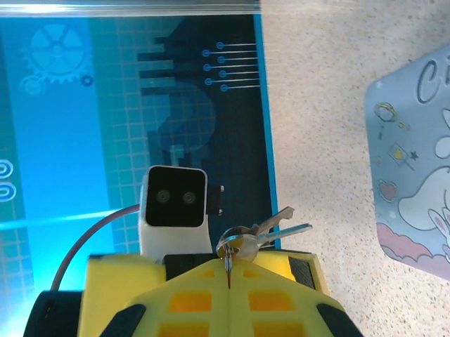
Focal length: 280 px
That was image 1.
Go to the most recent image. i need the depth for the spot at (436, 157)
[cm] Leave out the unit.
15.4
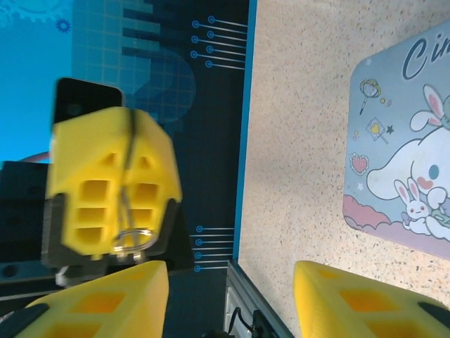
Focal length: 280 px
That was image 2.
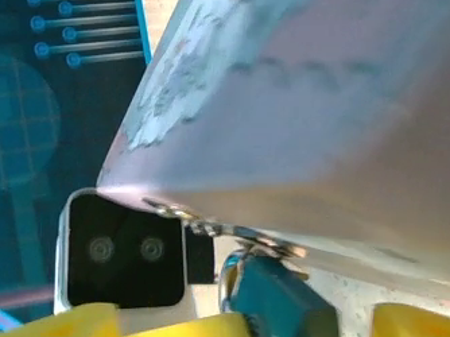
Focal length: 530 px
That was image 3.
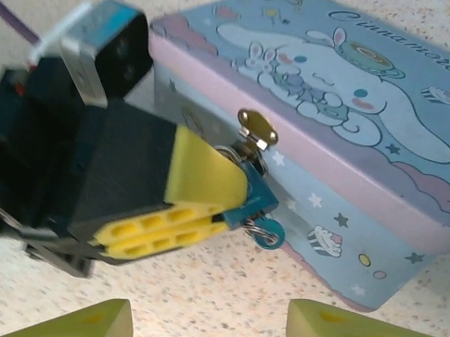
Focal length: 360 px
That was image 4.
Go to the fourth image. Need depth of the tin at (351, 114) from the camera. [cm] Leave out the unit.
15.2
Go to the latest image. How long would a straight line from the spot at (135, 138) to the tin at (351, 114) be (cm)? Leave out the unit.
8.8
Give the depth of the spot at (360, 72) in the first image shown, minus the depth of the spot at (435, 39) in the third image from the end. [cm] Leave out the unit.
16.8
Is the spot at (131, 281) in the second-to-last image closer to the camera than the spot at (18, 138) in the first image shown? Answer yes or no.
Yes
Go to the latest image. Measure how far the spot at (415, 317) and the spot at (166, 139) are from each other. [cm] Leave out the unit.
18.9
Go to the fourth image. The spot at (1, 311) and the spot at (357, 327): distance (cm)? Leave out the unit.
31.3
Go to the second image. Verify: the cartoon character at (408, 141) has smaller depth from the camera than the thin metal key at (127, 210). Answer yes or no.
No
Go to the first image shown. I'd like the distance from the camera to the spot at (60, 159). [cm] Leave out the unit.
65.6
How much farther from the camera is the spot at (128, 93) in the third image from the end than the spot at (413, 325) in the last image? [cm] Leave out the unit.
43.6
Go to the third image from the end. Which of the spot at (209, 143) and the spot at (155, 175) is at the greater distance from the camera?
spot at (209, 143)
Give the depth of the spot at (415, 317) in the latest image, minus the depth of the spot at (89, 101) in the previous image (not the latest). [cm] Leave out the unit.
-49.4
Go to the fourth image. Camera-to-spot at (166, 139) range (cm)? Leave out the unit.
14.4
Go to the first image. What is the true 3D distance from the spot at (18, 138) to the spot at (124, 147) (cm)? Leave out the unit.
24.0
